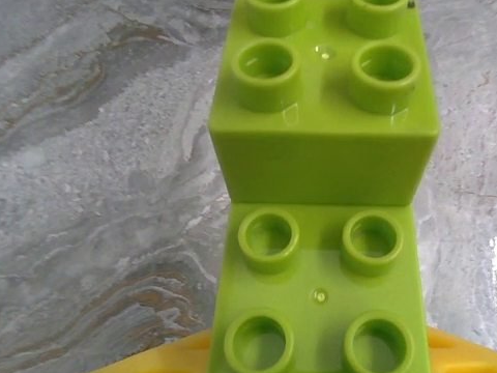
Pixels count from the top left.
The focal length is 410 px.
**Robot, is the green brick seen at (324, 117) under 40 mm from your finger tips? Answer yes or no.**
no

